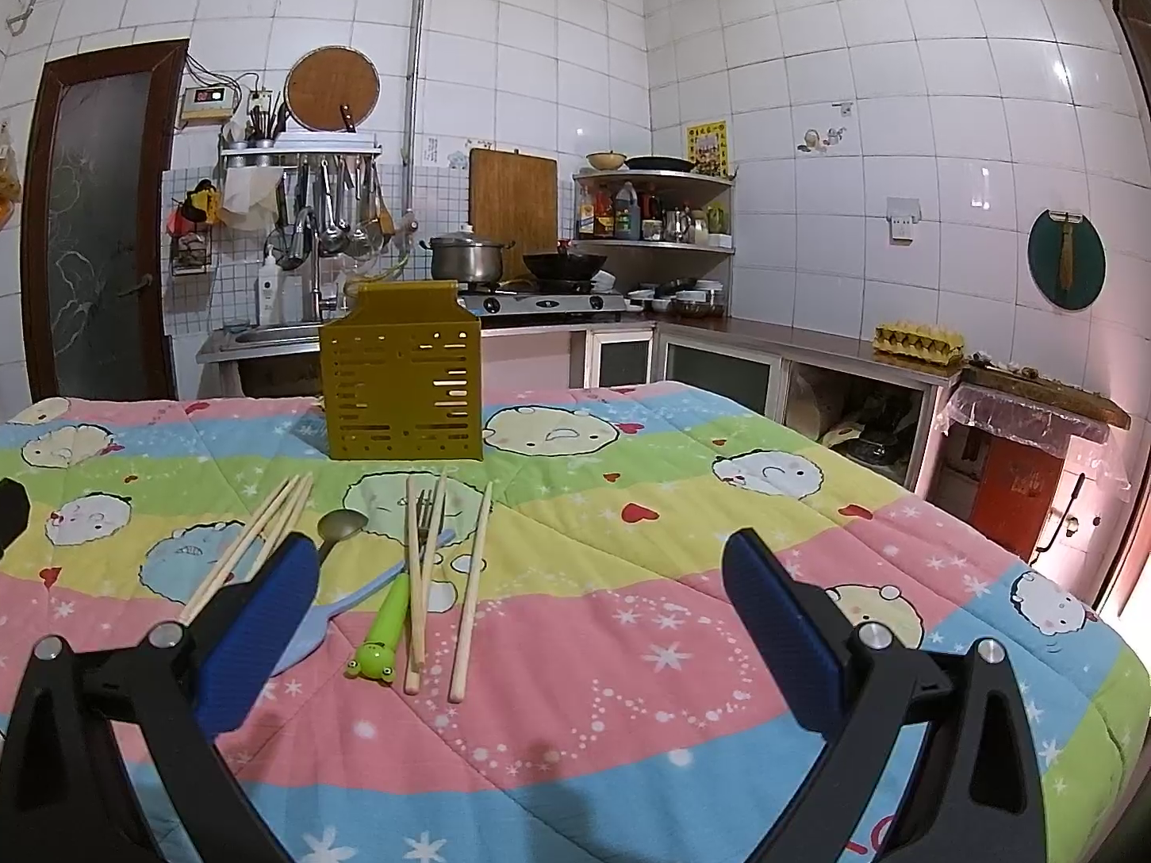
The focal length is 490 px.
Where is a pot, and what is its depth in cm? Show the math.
Position in the image: (466, 256)
Endpoints: (423, 247), (502, 259)
Size in pixels = √((502 - 423)² + (259 - 247)²) = 80 px
Physical size ≈ 26.9 cm
Depth = focal length × physical size / size in pixels = 490 × 26.9 / 80 = 164.8 cm
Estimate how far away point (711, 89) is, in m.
1.926
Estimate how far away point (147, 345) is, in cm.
137.5
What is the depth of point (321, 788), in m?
0.123
